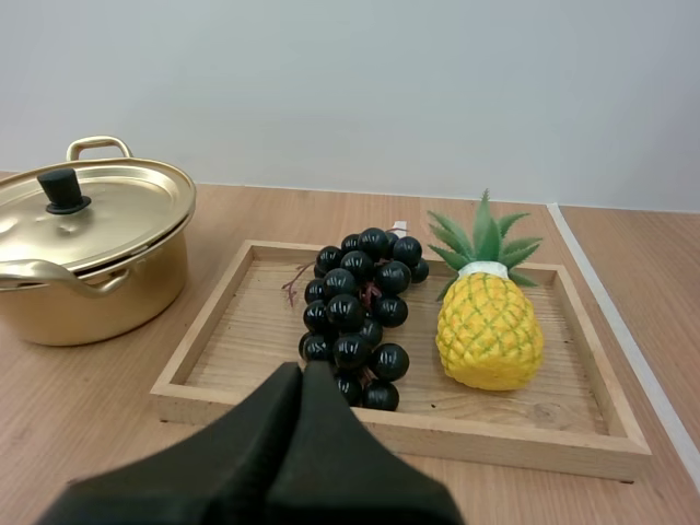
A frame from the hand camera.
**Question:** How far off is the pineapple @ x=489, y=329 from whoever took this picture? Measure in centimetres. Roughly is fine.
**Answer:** 22 centimetres.

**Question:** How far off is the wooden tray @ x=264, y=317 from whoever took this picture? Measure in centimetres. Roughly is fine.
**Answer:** 31 centimetres.

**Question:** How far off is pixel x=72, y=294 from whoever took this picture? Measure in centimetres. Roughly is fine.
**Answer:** 25 centimetres.

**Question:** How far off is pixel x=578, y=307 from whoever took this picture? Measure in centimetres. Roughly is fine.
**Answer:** 29 centimetres.

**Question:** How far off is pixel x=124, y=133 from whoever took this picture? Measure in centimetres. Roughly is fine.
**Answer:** 48 centimetres.

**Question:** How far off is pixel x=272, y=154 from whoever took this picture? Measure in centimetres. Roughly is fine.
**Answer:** 47 centimetres.

